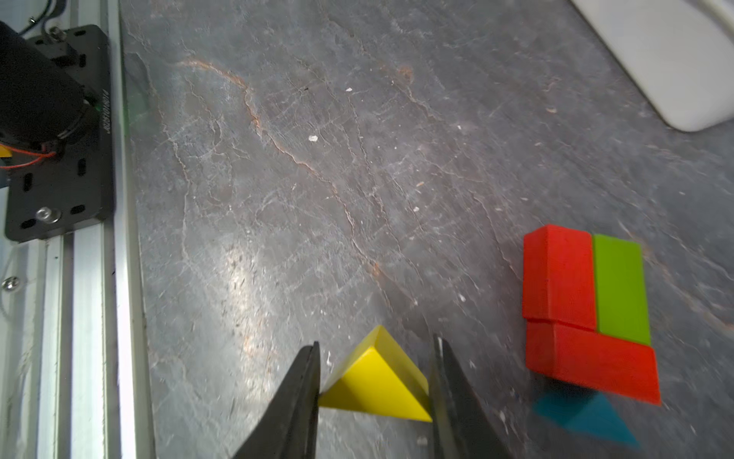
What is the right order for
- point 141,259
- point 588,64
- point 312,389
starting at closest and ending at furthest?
point 312,389, point 141,259, point 588,64

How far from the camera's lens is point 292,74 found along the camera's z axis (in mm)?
248

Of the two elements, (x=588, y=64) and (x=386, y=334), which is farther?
(x=588, y=64)

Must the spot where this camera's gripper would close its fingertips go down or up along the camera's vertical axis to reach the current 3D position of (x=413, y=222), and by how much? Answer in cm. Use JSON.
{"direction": "up", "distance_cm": 5.1}

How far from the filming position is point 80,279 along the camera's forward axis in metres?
0.192

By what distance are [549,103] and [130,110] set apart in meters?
0.387

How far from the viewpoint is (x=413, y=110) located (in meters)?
0.237

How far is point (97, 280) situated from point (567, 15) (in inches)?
19.54

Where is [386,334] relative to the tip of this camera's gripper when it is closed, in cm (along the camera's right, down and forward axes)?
(0.9, -1.0, 0.5)

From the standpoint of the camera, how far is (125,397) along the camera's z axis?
6.63 inches

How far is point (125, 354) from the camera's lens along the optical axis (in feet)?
0.580

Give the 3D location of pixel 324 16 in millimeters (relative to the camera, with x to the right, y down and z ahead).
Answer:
(-38, -203, 272)

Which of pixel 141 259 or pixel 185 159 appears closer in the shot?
pixel 141 259

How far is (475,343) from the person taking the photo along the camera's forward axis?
0.180 m

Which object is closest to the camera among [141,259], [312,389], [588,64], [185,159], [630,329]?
[312,389]

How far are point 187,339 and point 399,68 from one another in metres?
0.278

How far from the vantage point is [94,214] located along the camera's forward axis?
0.634 ft

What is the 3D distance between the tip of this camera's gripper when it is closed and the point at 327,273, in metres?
0.102

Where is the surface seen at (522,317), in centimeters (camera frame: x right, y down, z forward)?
(11.6, 6.4, 18.6)

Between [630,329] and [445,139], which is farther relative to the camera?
[445,139]

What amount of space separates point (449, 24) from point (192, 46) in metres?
0.264

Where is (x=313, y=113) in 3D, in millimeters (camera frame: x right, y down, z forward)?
(-44, -92, 235)

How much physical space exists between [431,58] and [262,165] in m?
0.192

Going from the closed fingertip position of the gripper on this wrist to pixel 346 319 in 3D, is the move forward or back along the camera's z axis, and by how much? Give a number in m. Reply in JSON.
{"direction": "forward", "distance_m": 0.088}

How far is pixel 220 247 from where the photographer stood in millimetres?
197

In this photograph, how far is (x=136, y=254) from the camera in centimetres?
19.5

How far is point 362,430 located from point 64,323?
22.2 centimetres
